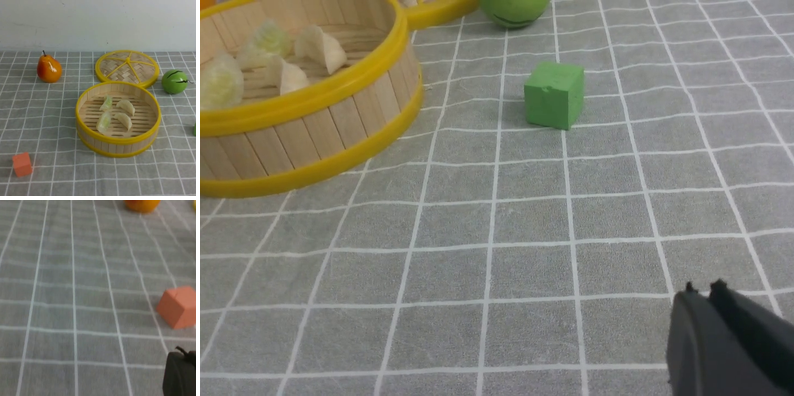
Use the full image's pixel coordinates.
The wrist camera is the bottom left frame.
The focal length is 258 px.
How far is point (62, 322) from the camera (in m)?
0.275
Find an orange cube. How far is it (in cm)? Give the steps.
Position in the image: (182, 306)
Edge pixels: (166, 322), (195, 291)
Apparent size = sqrt((195 - 166)^2 + (322 - 291)^2) = 42 px
Real size ≈ 4.8 cm
Depth = focal length * real size / apparent size = 258 * 4.8 / 42 = 29.5 cm
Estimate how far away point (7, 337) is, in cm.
24.7
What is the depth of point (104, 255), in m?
0.397
